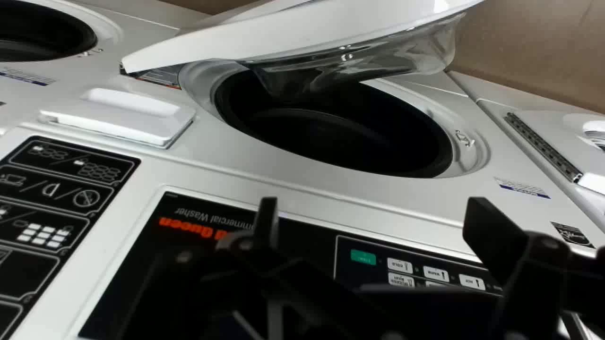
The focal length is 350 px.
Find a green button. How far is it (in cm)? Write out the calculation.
Position in the image: (360, 256)
Edges: (351, 254), (375, 260)
Size in the image = √((375 - 351)² + (260 - 254)²) = 25 px
Physical size ≈ 2.3 cm
Depth = focal length · physical size / size in the image = 350 · 2.3 / 25 = 32.2 cm
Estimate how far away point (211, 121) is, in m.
0.443
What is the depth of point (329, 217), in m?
0.339
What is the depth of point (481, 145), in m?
0.603
